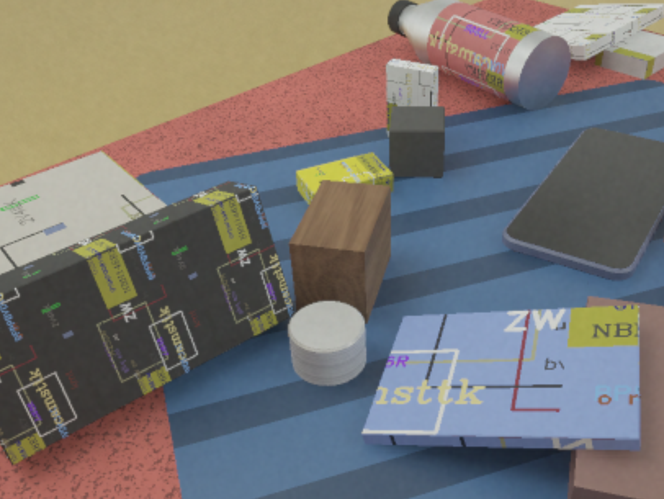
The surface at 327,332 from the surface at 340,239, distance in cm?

5.0

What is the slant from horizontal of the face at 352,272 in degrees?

90

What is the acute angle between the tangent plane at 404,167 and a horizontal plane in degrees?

88

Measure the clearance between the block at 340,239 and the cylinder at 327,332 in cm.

1.2

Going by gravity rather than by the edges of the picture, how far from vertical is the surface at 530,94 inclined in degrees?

0

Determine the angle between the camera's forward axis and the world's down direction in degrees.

54

